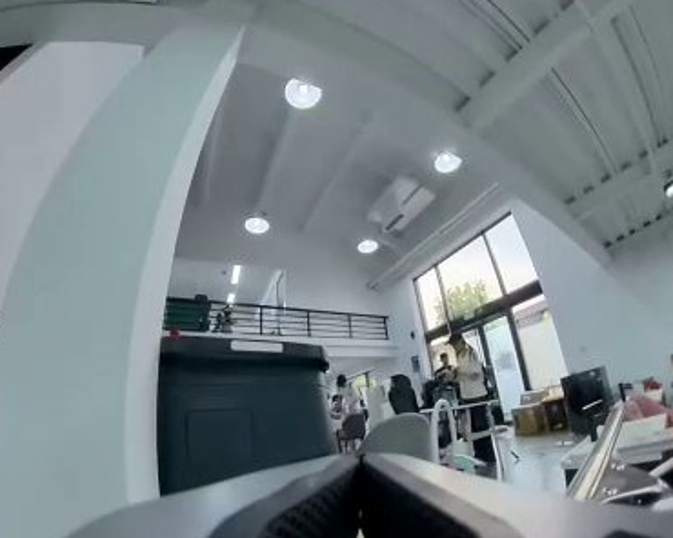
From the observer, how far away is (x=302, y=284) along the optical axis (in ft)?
20.73

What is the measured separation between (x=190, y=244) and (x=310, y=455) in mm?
5849

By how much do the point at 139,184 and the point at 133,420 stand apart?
0.36m

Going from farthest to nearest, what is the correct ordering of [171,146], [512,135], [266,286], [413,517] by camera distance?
1. [266,286]
2. [512,135]
3. [171,146]
4. [413,517]

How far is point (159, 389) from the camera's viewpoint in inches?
19.97

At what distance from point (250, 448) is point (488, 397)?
292.2 centimetres

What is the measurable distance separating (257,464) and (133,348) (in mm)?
408

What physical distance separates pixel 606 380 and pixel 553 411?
1.17m

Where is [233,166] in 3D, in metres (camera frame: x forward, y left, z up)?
(4.995, 1.901, 1.948)

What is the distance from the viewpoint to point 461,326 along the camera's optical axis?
5532 millimetres

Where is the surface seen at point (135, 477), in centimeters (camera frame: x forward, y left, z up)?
(24.6, 26.8, -25.2)

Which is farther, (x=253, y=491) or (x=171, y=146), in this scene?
(x=171, y=146)

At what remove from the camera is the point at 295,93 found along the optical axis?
11.781 feet

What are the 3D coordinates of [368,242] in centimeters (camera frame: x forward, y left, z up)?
(638.3, -73.0, 62.1)

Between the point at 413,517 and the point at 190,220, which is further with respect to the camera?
the point at 190,220

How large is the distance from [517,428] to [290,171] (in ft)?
19.95

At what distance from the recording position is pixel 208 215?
18.905 ft

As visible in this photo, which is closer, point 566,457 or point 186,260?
point 566,457

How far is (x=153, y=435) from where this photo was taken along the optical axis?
1.280 ft

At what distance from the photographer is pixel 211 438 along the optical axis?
0.50m

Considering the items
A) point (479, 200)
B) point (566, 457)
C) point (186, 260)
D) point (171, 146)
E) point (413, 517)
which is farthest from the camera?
point (186, 260)

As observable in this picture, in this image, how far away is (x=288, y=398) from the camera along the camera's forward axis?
25.17 inches

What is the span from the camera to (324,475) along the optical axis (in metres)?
0.08
